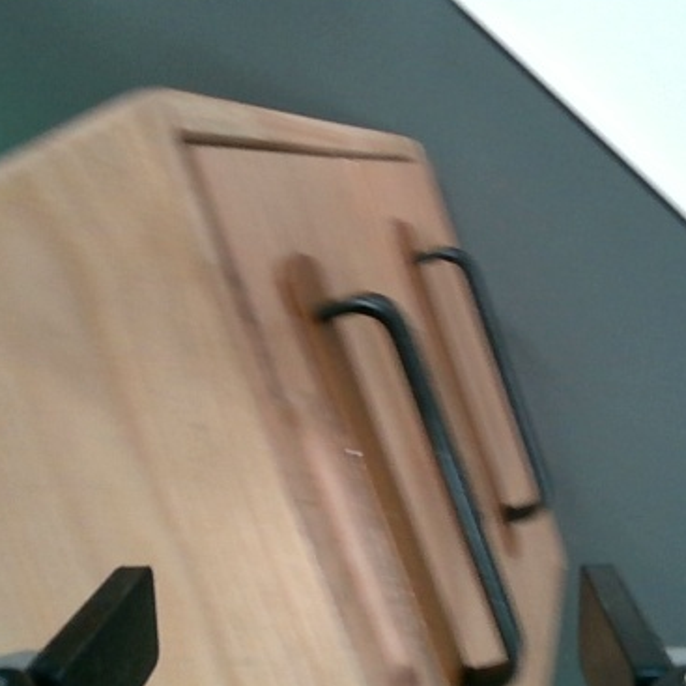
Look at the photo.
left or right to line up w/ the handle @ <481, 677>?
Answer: right
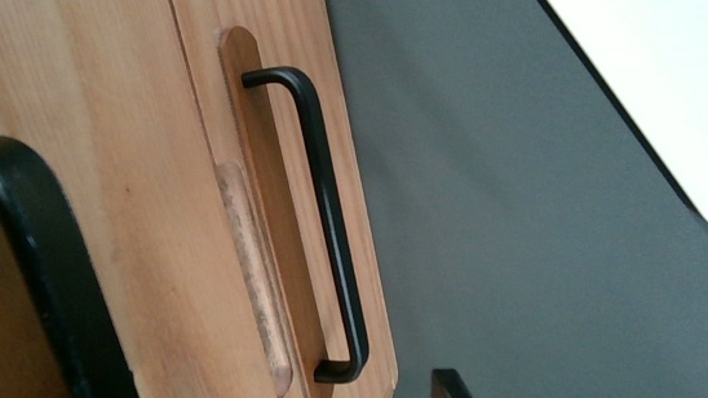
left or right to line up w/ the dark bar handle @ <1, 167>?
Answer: left
